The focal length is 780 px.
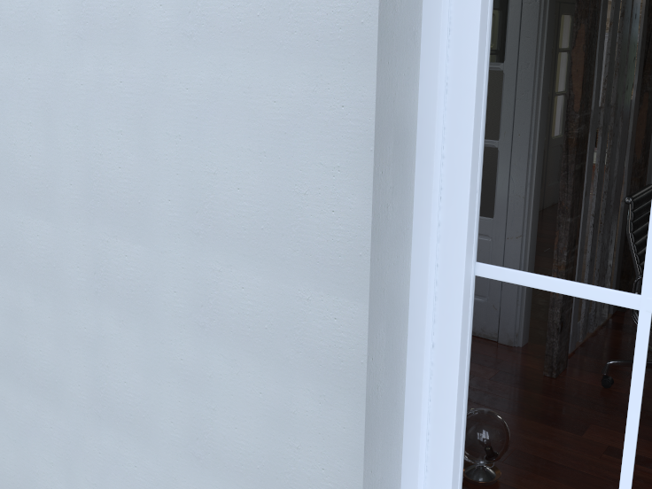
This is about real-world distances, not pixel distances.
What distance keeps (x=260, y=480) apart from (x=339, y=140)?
33.0 inches

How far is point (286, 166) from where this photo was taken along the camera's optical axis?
1610 mm

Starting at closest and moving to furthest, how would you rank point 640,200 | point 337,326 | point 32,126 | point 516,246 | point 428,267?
1. point 428,267
2. point 337,326
3. point 32,126
4. point 640,200
5. point 516,246

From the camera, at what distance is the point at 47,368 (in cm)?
229

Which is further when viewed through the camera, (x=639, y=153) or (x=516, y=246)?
(x=639, y=153)

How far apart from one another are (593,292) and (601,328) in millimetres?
3979

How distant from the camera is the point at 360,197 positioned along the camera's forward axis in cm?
152

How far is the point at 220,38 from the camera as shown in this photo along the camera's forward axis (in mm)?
1645

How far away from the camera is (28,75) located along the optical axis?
207cm

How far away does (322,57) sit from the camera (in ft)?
4.92

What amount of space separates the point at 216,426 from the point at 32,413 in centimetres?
80

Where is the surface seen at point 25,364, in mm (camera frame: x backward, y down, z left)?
(-2362, 358, 900)

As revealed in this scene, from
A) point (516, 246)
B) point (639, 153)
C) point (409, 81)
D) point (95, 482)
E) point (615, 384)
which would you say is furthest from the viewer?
point (639, 153)

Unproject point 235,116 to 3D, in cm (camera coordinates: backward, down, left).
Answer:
(-166, -27, 19)

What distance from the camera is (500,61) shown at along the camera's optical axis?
4.30 m

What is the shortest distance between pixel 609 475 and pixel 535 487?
13.6 inches

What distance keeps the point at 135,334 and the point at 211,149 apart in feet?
1.90

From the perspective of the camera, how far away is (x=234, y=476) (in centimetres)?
190

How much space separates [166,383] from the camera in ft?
6.50

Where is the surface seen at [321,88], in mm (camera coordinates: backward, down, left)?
(-1518, -305, 10)

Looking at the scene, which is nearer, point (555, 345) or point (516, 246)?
point (555, 345)

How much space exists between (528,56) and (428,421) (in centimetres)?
322

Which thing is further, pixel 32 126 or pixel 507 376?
pixel 507 376
